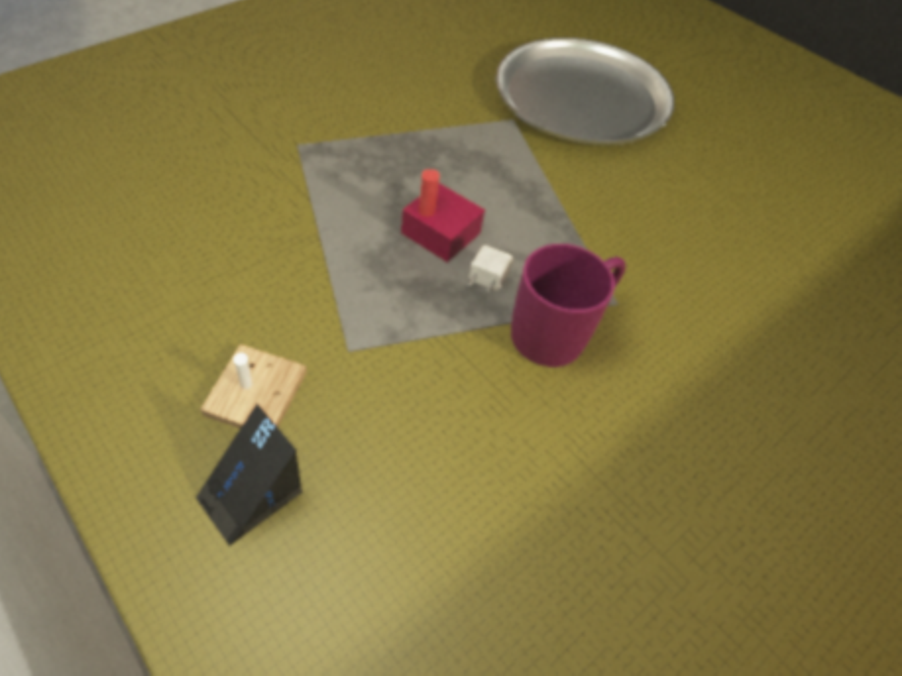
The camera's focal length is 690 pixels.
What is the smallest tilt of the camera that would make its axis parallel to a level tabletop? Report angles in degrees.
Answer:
53
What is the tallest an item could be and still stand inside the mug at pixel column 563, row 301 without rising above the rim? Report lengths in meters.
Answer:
0.078
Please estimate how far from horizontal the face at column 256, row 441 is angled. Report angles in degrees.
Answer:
48
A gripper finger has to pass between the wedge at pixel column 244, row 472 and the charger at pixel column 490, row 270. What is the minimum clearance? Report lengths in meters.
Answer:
0.246
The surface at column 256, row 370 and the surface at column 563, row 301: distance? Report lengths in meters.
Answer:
0.293
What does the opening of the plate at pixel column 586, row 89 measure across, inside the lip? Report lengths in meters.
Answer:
0.221
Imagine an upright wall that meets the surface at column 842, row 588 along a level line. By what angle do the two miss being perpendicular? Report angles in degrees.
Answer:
0
